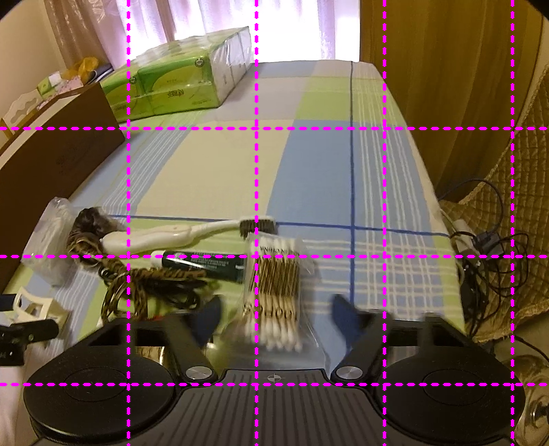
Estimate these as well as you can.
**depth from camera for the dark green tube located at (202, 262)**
0.195 m

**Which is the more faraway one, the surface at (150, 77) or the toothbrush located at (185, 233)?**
The surface at (150, 77)

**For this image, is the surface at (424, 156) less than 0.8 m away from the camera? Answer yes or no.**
Yes

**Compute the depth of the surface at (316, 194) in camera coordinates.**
0.235 m

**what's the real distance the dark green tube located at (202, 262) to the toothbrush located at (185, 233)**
0.038 m

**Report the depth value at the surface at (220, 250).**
0.214 m

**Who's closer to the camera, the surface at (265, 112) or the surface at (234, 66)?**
The surface at (265, 112)

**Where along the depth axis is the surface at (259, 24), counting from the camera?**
0.906 m

